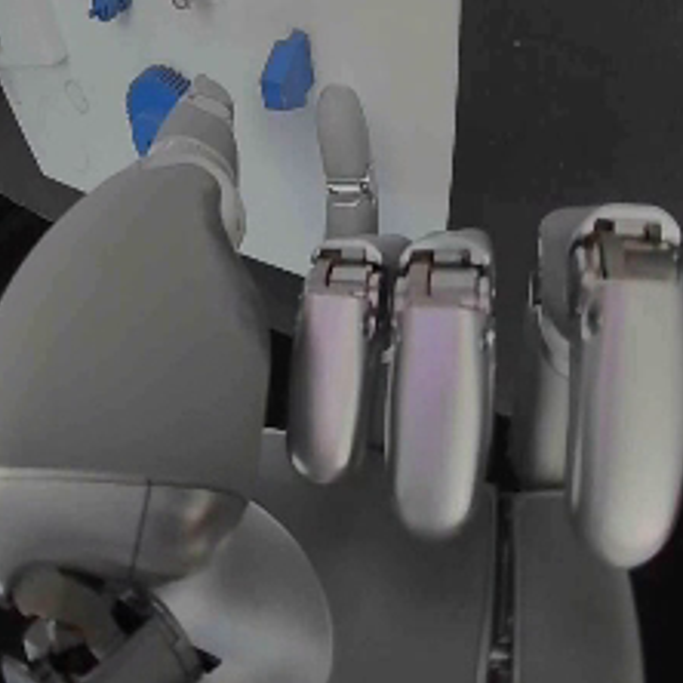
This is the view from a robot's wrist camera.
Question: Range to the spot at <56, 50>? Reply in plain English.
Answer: The z-distance from the camera to the spot at <56, 50> is 19 centimeters.

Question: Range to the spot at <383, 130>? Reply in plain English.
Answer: The z-distance from the camera to the spot at <383, 130> is 16 centimeters.

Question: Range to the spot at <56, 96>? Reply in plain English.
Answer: The z-distance from the camera to the spot at <56, 96> is 24 centimeters.

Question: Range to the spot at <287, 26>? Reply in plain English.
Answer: The z-distance from the camera to the spot at <287, 26> is 14 centimeters.

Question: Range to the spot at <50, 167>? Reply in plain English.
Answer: The z-distance from the camera to the spot at <50, 167> is 32 centimeters.

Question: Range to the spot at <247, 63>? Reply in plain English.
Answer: The z-distance from the camera to the spot at <247, 63> is 16 centimeters.

